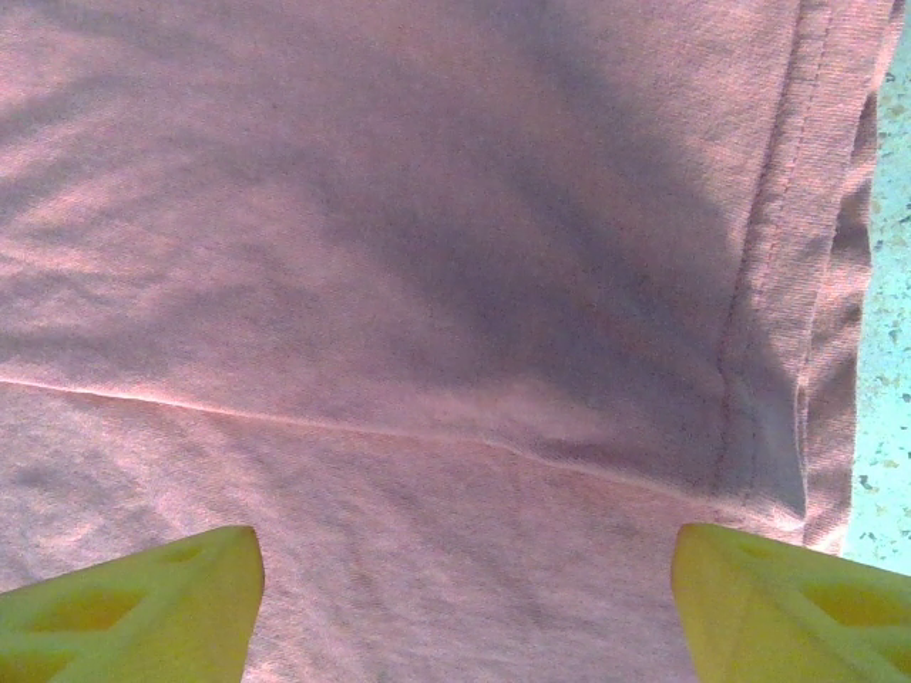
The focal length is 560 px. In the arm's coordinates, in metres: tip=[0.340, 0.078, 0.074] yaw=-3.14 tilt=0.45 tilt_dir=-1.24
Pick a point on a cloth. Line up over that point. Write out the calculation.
Cloth: pixel (463, 298)
Spot straight below the gripper: (499, 463)
Error right in the image ≈ -0.010 m
Error up in the image ≈ 0.046 m
Image right, in the arm's axes = (cos(yaw), sin(yaw)) = (cos(-3.14), sin(-3.14)) = (-1.000, -0.002)
Image up, in the arm's axes = (-sin(yaw), cos(yaw)) = (0.002, -1.000)
Move = error right * image right + error up * image up = -0.010 * (-1.000, -0.002) + 0.046 * (0.002, -1.000) = (0.010, -0.046) m
Target = tip + move = (0.340, 0.078) + (0.010, -0.046) = (0.350, 0.032) m
Distance to move = sqrt(0.010^2 + (-0.046)^2) = 0.047 m
Already lined up (within 0.02 m)? 0.047 >= 0.02, so no
